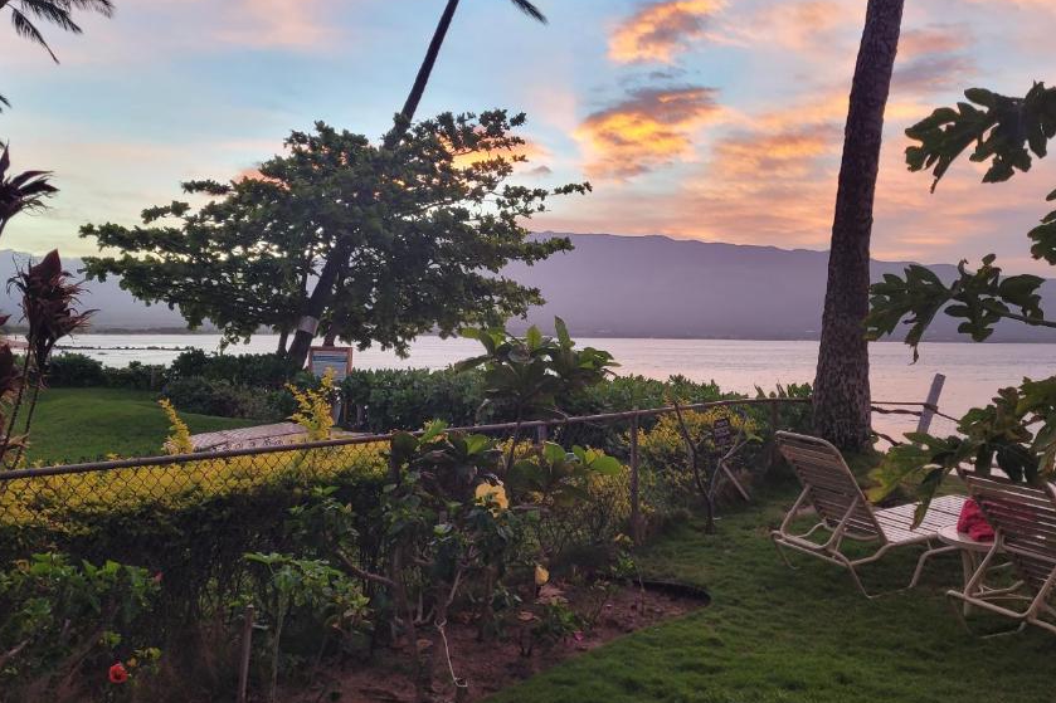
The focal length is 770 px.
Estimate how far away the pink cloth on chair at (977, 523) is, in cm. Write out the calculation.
Edge pixels: (965, 500), (990, 542)
Physical span ≈ 34.1 cm
Span in pixels = √((990 − 965)² + (542 − 500)²) = 49 px
Distance = focal length × physical span / span in pixels = 770 × 34.1 / 49 = 535.9 cm
